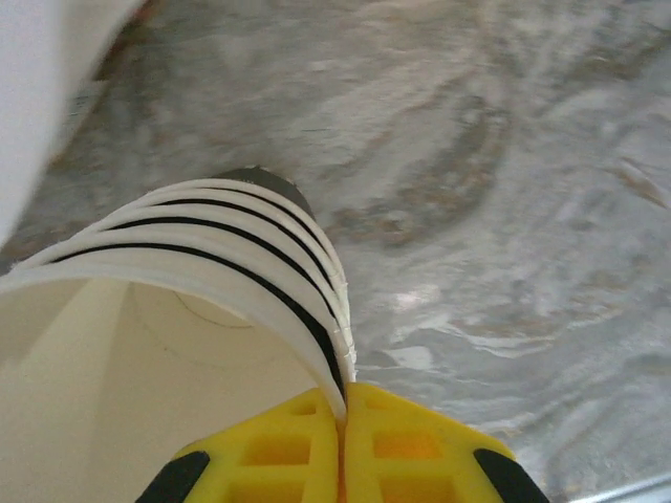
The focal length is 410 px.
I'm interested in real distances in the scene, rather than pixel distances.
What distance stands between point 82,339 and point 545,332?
0.940 ft

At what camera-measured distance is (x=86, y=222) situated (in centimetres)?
23.8

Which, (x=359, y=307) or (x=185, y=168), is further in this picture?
(x=359, y=307)

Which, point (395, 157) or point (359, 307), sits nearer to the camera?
point (395, 157)

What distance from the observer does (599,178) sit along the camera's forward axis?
0.256 meters

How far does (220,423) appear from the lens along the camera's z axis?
0.135 m

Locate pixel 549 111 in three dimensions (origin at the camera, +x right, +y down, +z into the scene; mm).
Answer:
(125, -83, 239)

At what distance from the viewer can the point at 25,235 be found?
0.238 m

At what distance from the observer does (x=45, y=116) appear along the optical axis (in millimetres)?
150

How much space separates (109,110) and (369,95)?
0.142m

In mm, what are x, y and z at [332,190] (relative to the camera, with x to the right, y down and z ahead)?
(-2, -37, 244)

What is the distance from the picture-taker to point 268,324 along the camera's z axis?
73mm

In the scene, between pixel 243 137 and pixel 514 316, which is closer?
pixel 243 137

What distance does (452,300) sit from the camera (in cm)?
27.7

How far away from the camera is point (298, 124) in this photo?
0.230 m

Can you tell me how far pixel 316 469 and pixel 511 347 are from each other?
10.67 inches

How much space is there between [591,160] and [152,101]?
26.1 cm

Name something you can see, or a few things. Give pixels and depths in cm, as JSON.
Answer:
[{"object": "cup wall", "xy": [210, 293], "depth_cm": 7.1}]
